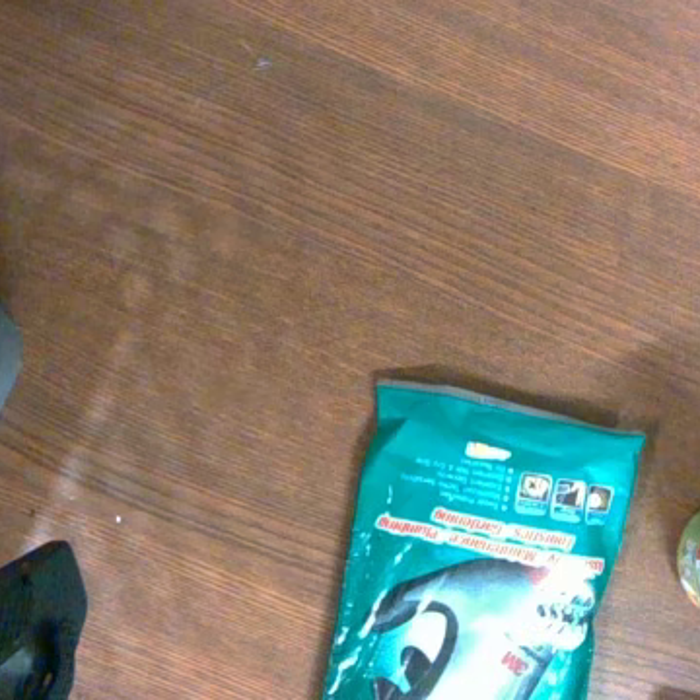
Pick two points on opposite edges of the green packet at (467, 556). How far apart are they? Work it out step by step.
Physical size ≈ 12.9 cm
Edge pixels: (352, 535), (606, 583)
Size in pixels = √((606 − 352)² + (583 − 535)²) = 258 px
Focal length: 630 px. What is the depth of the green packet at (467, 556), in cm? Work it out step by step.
Distance = focal length × physical size ÷ size in pixels = 630 × 12.9 ÷ 258 = 31.5 cm
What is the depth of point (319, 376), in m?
0.337
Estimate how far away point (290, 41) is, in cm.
35.3
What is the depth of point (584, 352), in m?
0.345
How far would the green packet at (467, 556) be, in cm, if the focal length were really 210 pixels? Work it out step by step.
Distance = focal length × physical size ÷ size in pixels = 210 × 12.9 ÷ 258 = 10.5 cm
